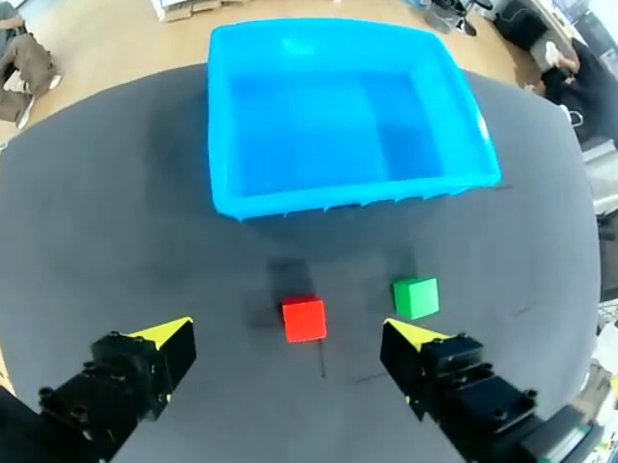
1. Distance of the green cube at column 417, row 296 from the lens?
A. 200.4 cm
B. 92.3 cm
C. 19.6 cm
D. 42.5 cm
C
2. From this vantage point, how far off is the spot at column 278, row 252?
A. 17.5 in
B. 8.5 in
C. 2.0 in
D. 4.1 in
B
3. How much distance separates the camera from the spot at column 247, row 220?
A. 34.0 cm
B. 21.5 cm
B
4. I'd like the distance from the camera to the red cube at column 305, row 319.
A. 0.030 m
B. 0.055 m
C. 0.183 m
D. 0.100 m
C
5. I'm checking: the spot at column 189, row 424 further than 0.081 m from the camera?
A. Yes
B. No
A
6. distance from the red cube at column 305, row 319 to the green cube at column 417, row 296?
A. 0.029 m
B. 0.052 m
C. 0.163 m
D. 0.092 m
D
